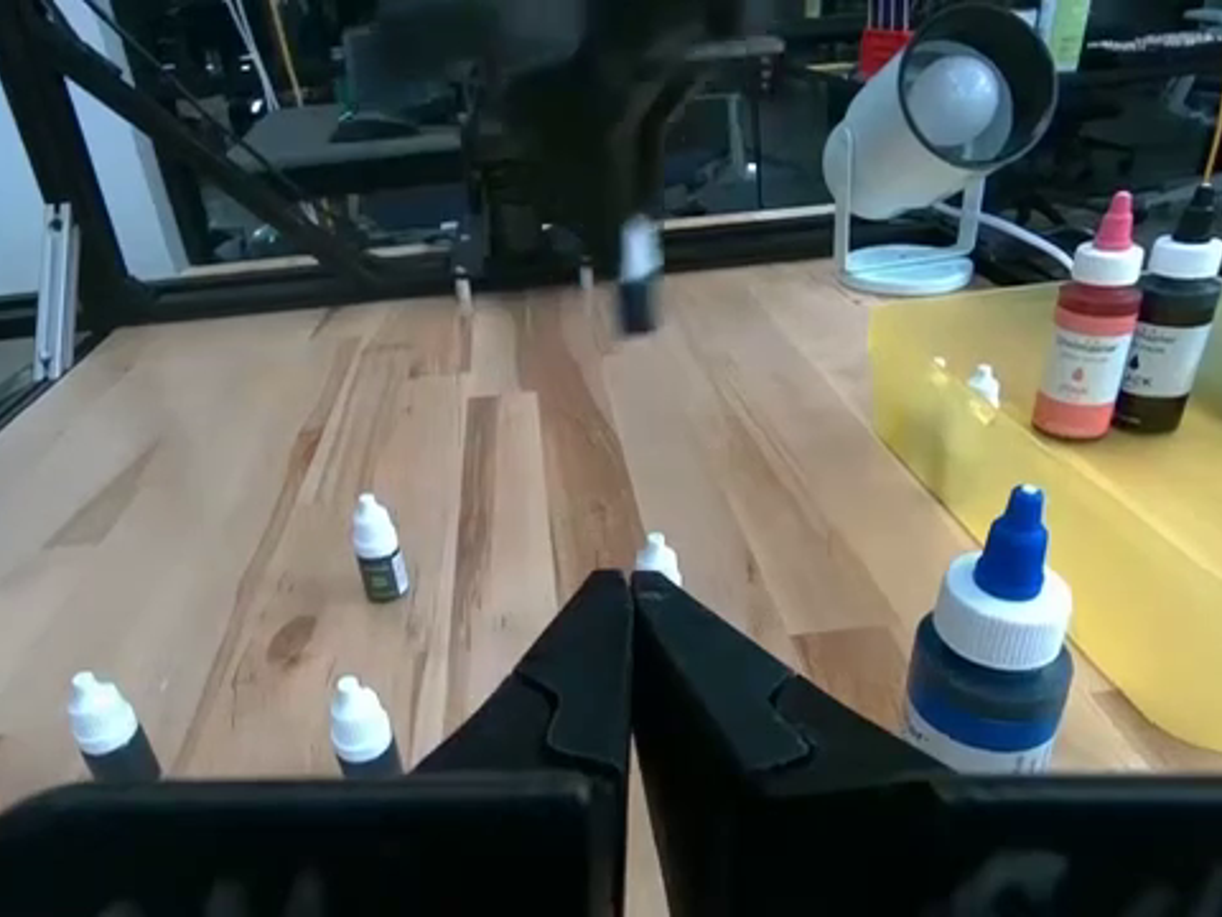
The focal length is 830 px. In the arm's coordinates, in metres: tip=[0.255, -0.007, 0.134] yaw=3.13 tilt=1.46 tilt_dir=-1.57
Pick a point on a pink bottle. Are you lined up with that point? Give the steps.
Pink bottle: at (1098, 327)
Spot straight below the gripper: below the image
Error right in the image ≈ 0.241 m
Error up in the image ≈ 0.286 m
Image right, in the arm's axes = (cos(yaw), sin(yaw)) = (cos(3.13), sin(3.13)) = (-1.000, 0.012)
Image up, in the arm's axes = (-sin(yaw), cos(yaw)) = (-0.012, -1.000)
Move = error right × image right + error up × image up = 0.241 × (-1.000, 0.012) + 0.286 × (-0.012, -1.000) = (-0.244, -0.283) m
Target = tip + move = (0.255, -0.007) + (-0.244, -0.283) = (0.011, -0.290) m
Length of the move = √((-0.244)² + (-0.283)²) = 0.374 m
Lined up (within 0.02 m)? 0.374 ≥ 0.02, so no
